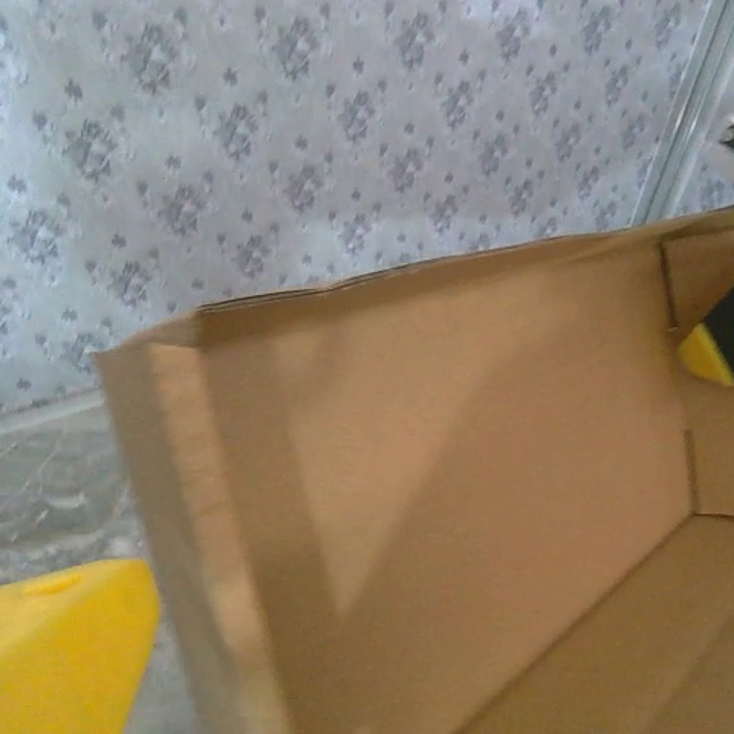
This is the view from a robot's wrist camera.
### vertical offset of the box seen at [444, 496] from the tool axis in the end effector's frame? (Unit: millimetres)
down by 62

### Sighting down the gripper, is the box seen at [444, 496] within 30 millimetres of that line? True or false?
False.

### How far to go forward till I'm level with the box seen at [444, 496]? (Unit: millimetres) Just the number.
105

